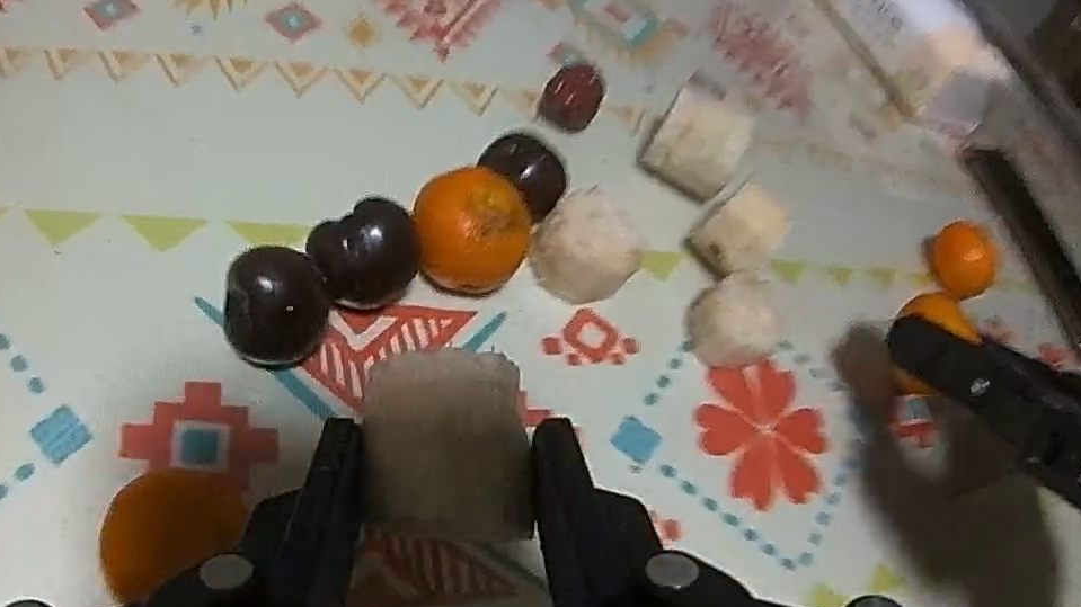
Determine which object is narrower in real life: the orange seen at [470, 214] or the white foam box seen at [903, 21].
orange
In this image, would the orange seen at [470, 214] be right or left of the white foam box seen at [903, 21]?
left
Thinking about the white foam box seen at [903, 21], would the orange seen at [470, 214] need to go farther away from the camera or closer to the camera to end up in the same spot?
farther
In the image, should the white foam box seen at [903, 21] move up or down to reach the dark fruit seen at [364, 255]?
down
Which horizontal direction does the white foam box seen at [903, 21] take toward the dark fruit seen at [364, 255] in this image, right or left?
left
